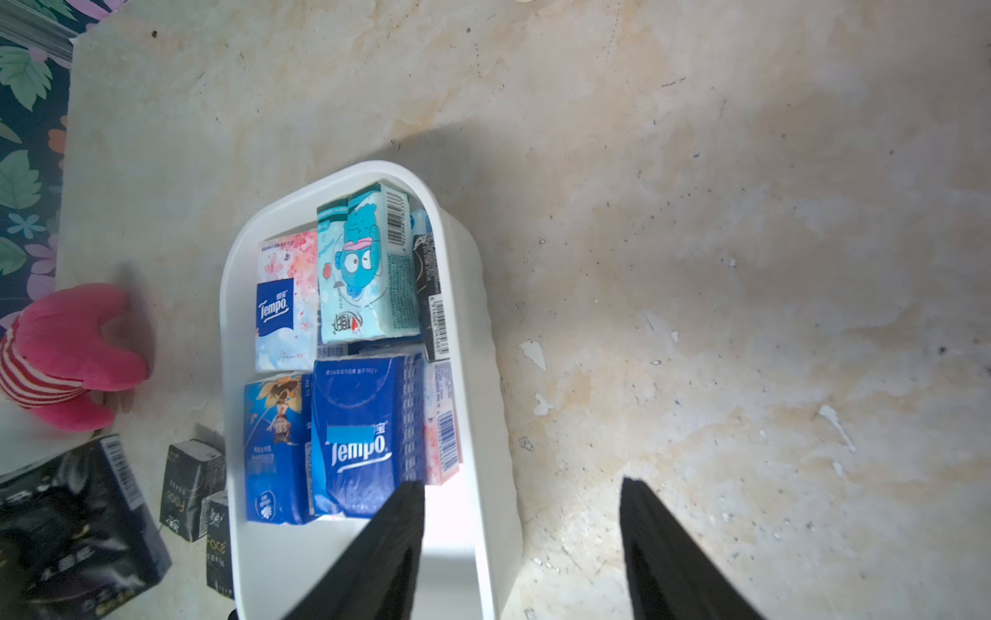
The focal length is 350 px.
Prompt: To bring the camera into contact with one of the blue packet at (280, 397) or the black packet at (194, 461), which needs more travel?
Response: The black packet.

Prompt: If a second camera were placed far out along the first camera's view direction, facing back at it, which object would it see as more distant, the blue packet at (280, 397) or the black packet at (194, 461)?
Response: The blue packet.

